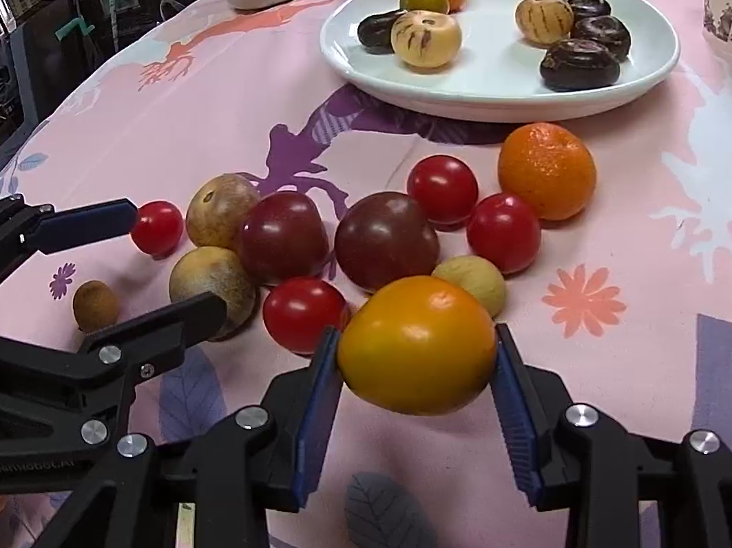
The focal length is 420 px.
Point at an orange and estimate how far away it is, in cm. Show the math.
Pixel: (545, 163)
Endpoints: (506, 138), (589, 200)
Apparent size = √((589 - 506)² + (200 - 138)²) = 104 px
True size ≈ 4.5 cm
Distance = focal length × true size / apparent size = 420 × 4.5 / 104 = 18.2 cm
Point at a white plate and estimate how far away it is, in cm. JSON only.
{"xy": [491, 83], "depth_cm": 25.0}
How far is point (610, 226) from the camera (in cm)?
17.6
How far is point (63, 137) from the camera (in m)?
0.311
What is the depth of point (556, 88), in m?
0.237
